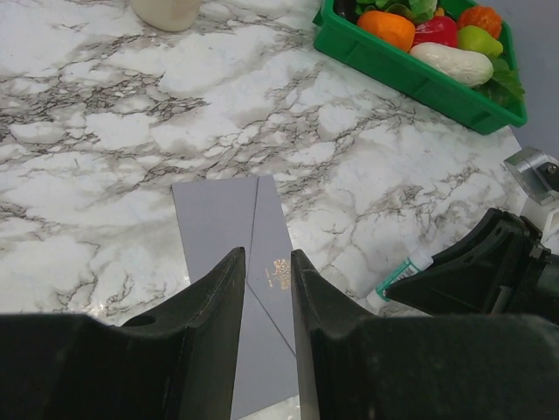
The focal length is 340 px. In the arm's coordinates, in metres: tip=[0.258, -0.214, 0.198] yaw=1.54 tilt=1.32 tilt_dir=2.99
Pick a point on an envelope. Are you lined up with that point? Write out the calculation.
Envelope: at (224, 214)
Spot straight below the gripper: (192, 313)
Error right in the picture ≈ 0.021 m
Error up in the picture ≈ 0.097 m
Picture right, in the arm's axes = (cos(yaw), sin(yaw)) = (cos(1.54), sin(1.54)) = (0.031, 1.000)
Picture up, in the arm's axes = (-sin(yaw), cos(yaw)) = (-1.000, 0.031)
Move = error right · picture right + error up · picture up = 0.021 · (0.031, 1.000) + 0.097 · (-1.000, 0.031) = (-0.096, 0.024) m
Goal = tip + move = (0.258, -0.214) + (-0.096, 0.024) = (0.162, -0.190) m
Length of the move = √((-0.096)² + 0.024²) = 0.099 m
Lined up (within 0.02 m)? 0.099 ≥ 0.02, so no
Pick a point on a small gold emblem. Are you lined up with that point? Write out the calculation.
Small gold emblem: at (282, 275)
Spot straight below the gripper: (192, 313)
Error right in the picture ≈ 0.086 m
Error up in the picture ≈ 0.041 m
Picture right, in the arm's axes = (cos(yaw), sin(yaw)) = (cos(1.54), sin(1.54)) = (0.031, 1.000)
Picture up, in the arm's axes = (-sin(yaw), cos(yaw)) = (-1.000, 0.031)
Move = error right · picture right + error up · picture up = 0.086 · (0.031, 1.000) + 0.041 · (-1.000, 0.031) = (-0.038, 0.087) m
Goal = tip + move = (0.258, -0.214) + (-0.038, 0.087) = (0.220, -0.127) m
Length of the move = √((-0.038)² + 0.087²) = 0.095 m
Lined up (within 0.02 m)? 0.095 ≥ 0.02, so no
